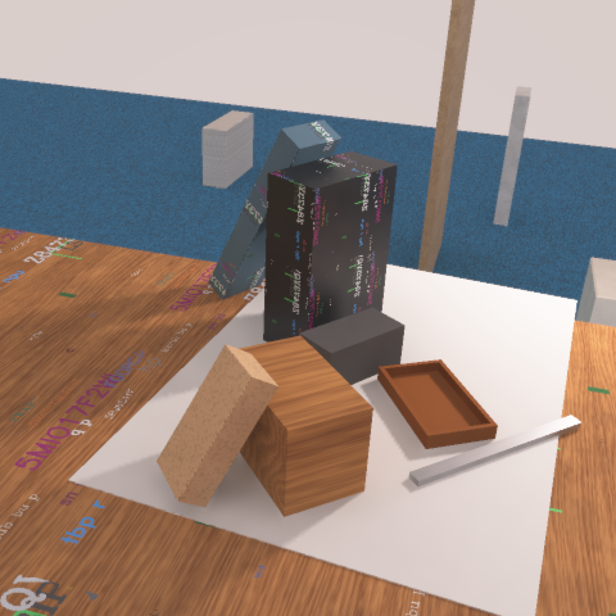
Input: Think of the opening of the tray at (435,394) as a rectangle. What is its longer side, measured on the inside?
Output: 0.105 m
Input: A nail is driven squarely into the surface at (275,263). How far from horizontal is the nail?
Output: 0°
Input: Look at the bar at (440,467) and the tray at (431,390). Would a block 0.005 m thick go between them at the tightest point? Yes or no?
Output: Yes
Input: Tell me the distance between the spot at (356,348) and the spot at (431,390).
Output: 0.084 m
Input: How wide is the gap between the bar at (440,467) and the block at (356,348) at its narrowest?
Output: 0.132 m
